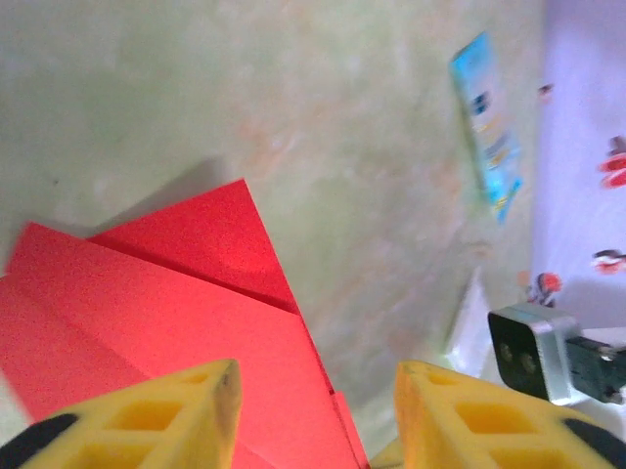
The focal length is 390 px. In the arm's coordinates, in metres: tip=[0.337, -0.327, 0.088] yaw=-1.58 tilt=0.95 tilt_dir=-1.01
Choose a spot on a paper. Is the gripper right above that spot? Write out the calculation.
Paper: at (186, 293)
Spot straight below the gripper: (176, 307)
Error right in the picture ~ 0.004 m
Error up in the picture ~ 0.005 m
Picture right, in the arm's axes = (cos(yaw), sin(yaw)) = (cos(-1.58), sin(-1.58)) = (-0.009, -1.000)
Picture up, in the arm's axes = (-sin(yaw), cos(yaw)) = (1.000, -0.009)
Move = error right * picture right + error up * picture up = 0.004 * (-0.009, -1.000) + 0.005 * (1.000, -0.009) = (0.005, -0.004) m
New position = tip + move = (0.337, -0.327) + (0.005, -0.004) = (0.342, -0.331) m
Distance to move = sqrt(0.005**2 + (-0.004)**2) = 0.006 m
Lined up (within 0.02 m)? 0.006 < 0.02, so yes
